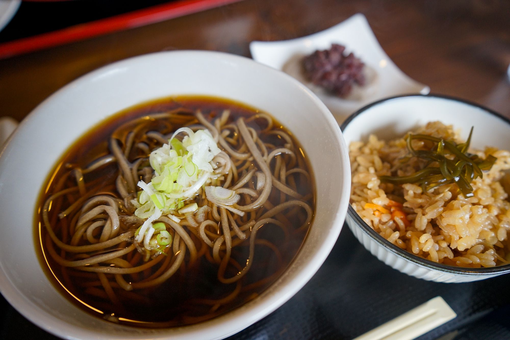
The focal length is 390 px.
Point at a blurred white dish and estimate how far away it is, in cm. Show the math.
Position in the image: (354, 44)
Edges: (251, 42), (429, 88)
Size in pixels = √((429 − 251)² + (88 − 42)²) = 184 px
Real size ≈ 12.9 cm
Depth = focal length × real size / size in pixels = 390 × 12.9 / 184 = 27.3 cm
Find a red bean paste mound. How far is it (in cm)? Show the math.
Position in the image: (334, 70)
Edges: (303, 61), (364, 79)
Size in pixels = √((364 − 303)² + (79 − 61)²) = 64 px
Real size ≈ 4.2 cm
Depth = focal length × real size / size in pixels = 390 × 4.2 / 64 = 25.6 cm
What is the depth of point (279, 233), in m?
0.17
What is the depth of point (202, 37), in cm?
28.6
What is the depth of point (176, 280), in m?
0.15
